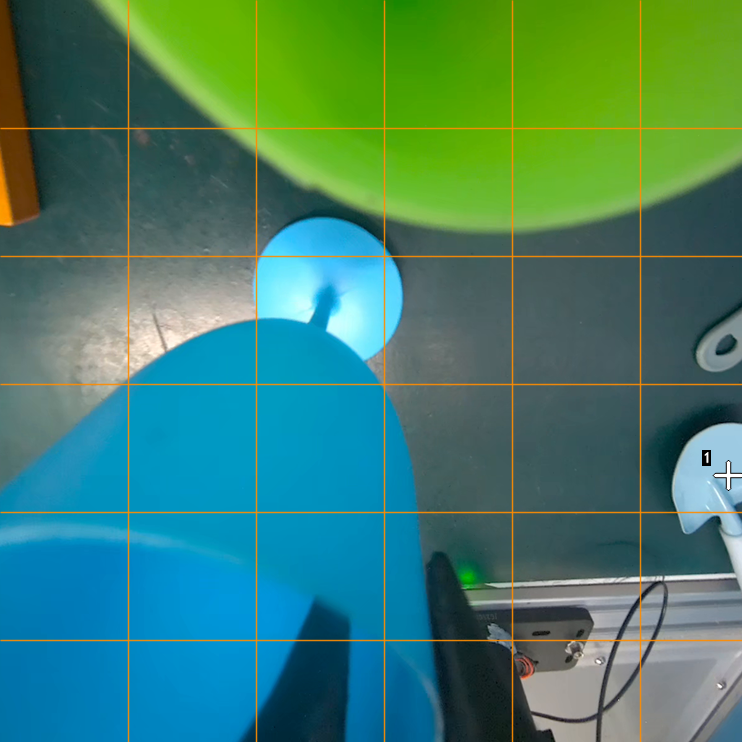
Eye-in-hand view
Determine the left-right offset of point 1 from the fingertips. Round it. 24 centimetres right
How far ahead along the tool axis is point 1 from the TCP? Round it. 16 centimetres
